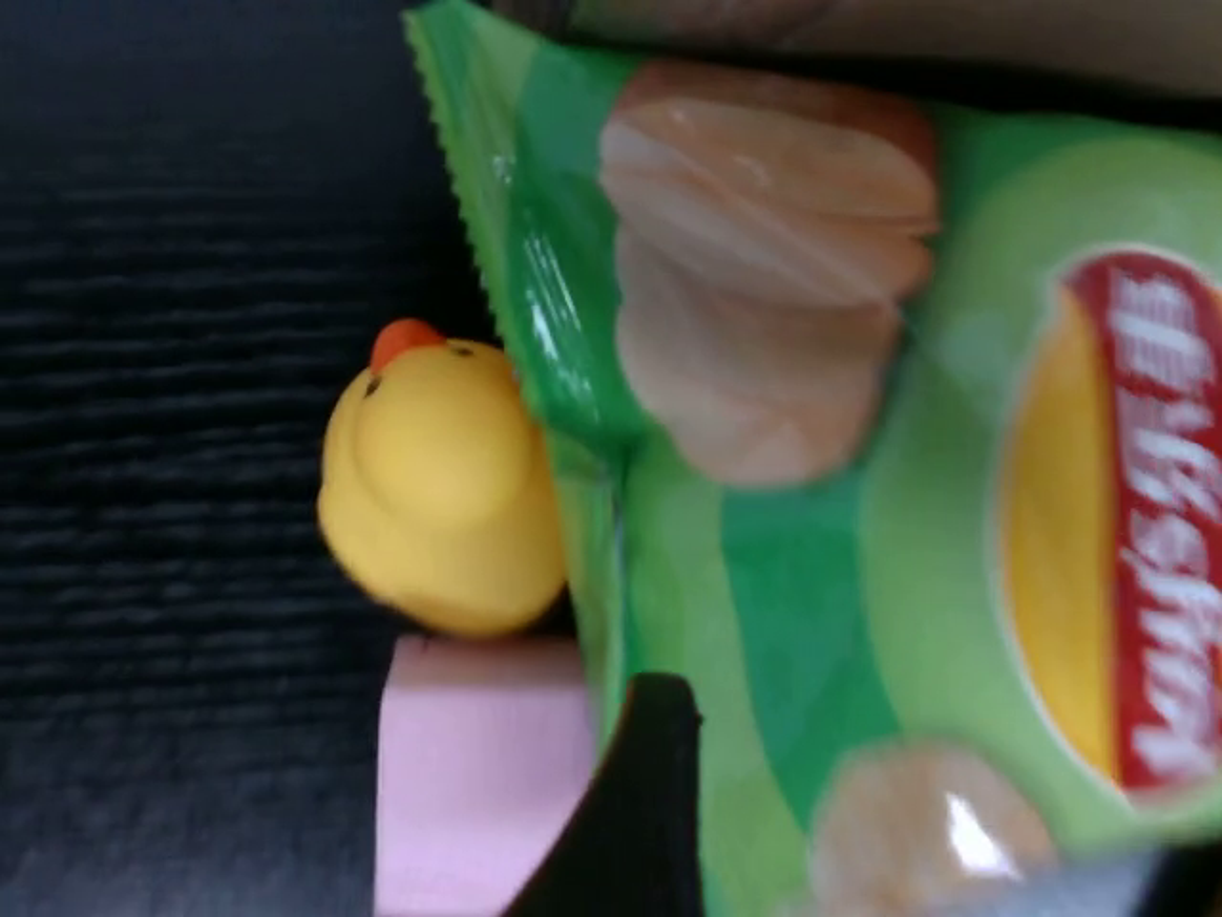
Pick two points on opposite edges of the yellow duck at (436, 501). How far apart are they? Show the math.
Actual size ~ 5.0 cm
Edge pixels: (410, 320), (455, 632)
Size in the image = sqrt((455 - 410)**2 + (632 - 320)**2) = 315 px
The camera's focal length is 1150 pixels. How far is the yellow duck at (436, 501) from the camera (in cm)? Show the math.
Depth = focal length * actual size / size in the image = 1150 * 5.0 / 315 = 18.3 cm
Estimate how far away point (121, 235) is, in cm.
20.2
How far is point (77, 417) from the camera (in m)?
0.201
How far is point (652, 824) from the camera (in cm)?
8.3
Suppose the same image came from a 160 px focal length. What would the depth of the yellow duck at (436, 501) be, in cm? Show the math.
Depth = focal length * actual size / size in the image = 160 * 5.0 / 315 = 2.5 cm
